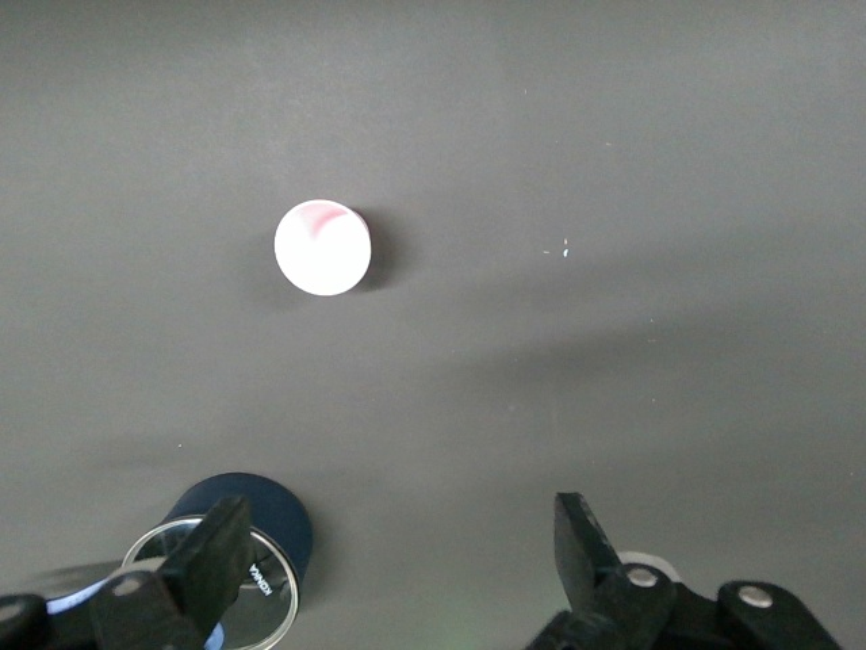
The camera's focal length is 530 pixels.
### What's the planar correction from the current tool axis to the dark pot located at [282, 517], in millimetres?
149 mm left, 162 mm down.

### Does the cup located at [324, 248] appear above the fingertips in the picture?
Yes.

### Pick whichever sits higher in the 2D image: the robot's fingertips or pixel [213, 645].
The robot's fingertips.

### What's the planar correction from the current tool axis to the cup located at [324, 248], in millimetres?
90 mm left, 108 mm up.

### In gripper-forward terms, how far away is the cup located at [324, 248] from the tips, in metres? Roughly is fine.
0.31 m.

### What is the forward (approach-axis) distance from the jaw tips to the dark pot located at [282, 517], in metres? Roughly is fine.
0.36 m.

